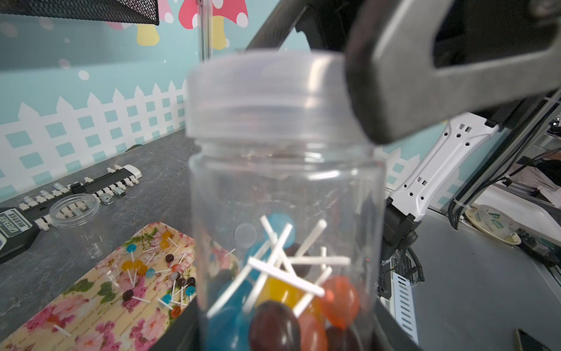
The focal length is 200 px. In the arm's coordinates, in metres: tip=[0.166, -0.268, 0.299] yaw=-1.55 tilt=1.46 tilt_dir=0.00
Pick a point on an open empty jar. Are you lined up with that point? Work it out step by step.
Open empty jar: pixel (75, 209)
Where the gripper would land if lowered vertically: below the image
Offset right in the image: about -0.285 m
Offset up in the image: about 0.164 m
Image right, in the arm's axes = (cos(yaw), sin(yaw)) = (cos(-1.55), sin(-1.55)) = (0.021, -1.000)
Image up, in the arm's axes = (-sin(yaw), cos(yaw)) = (1.000, 0.021)
Move = offset right * image right + offset up * image up = -0.285 * (0.021, -1.000) + 0.164 * (1.000, 0.021) = (0.158, 0.288) m
Goal = tip + move = (0.166, -0.268) + (0.158, 0.288) = (0.324, 0.020) m
Length of the move = sqrt(0.158^2 + 0.288^2) = 0.328 m
Lined up (within 0.02 m)? 0.328 >= 0.02, so no
